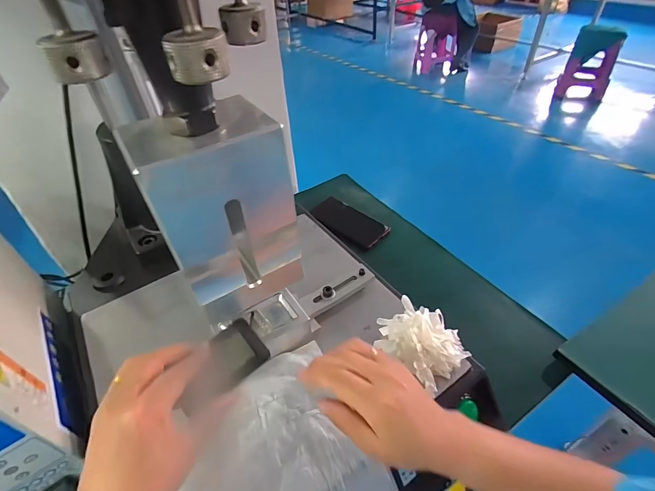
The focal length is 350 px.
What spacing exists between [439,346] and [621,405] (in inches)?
9.27

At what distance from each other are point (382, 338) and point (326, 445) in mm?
131

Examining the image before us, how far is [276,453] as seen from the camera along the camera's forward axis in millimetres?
326

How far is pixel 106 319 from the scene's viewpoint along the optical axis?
0.443 meters

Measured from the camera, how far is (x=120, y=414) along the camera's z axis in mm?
224

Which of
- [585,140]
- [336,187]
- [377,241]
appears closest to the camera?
[377,241]

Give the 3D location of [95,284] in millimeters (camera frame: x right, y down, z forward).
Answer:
(-325, 55, 490)

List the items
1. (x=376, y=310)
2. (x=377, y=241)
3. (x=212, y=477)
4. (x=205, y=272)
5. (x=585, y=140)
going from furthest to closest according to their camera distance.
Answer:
(x=585, y=140)
(x=377, y=241)
(x=376, y=310)
(x=212, y=477)
(x=205, y=272)

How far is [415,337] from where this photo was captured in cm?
36.2

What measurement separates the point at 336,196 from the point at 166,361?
51.6 cm

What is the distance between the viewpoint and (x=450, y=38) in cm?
240.8

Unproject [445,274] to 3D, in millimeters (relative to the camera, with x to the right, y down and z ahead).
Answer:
(199, 49, 589)

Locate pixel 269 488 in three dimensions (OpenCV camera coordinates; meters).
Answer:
(-0.050, 0.212, 0.306)

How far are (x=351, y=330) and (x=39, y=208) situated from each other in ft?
1.719

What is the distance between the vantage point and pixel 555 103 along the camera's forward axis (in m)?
2.084

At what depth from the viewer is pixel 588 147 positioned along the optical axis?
1.788m

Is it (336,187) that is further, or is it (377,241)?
(336,187)

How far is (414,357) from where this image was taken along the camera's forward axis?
36.1cm

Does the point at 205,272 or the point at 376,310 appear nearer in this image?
the point at 205,272

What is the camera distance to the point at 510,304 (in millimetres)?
527

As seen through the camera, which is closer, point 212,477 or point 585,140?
point 212,477

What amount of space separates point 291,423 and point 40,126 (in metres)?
0.537

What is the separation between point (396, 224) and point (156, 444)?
0.512m
